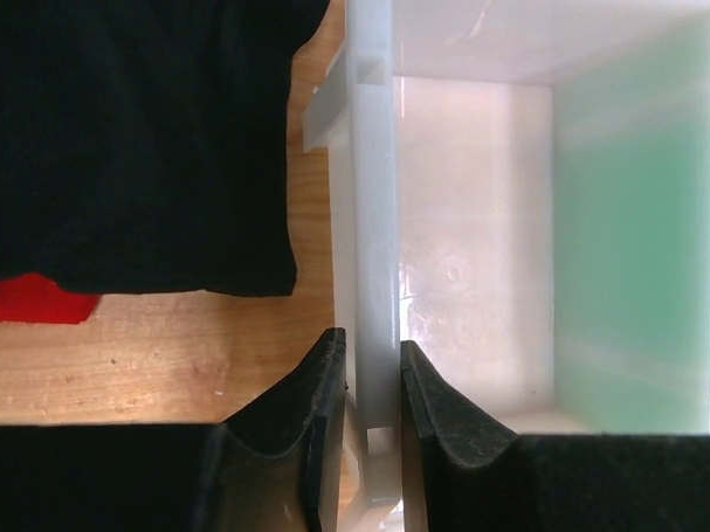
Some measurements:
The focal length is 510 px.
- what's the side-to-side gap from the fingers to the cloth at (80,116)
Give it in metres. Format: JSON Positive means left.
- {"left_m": 0.084}
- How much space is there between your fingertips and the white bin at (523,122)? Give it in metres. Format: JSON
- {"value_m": 0.126}
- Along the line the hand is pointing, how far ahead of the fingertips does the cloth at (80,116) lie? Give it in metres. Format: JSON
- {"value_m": 0.044}
